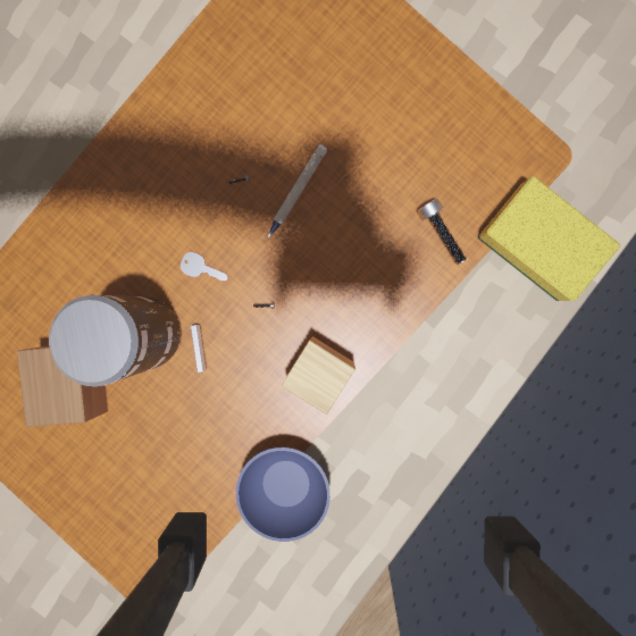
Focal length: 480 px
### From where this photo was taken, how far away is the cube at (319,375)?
17.2 in

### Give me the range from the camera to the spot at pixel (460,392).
19.0 in

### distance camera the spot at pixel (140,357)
15.7 in

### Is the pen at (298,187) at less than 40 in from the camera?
yes

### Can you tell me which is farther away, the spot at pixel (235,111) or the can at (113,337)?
the spot at pixel (235,111)

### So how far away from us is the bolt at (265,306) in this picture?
19.0 in

